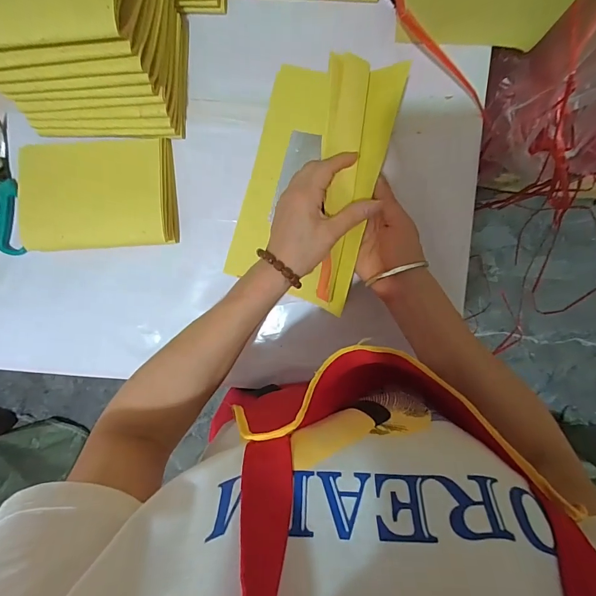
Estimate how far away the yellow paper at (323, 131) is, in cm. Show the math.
Edges: (357, 55), (291, 293)
Actual size ~ 24.8 cm
Apparent size = sqrt((357 - 291)**2 + (293 - 55)**2) = 247 px
Focal length ~ 370 px
Depth = focal length * actual size / apparent size = 370 * 24.8 / 247 = 37.1 cm
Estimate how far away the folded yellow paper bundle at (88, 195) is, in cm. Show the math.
Edges: (17, 197), (177, 197)
Actual size ~ 17.8 cm
Apparent size = 177 - 17 = 160 px
Depth = focal length * actual size / apparent size = 370 * 17.8 / 160 = 41.2 cm
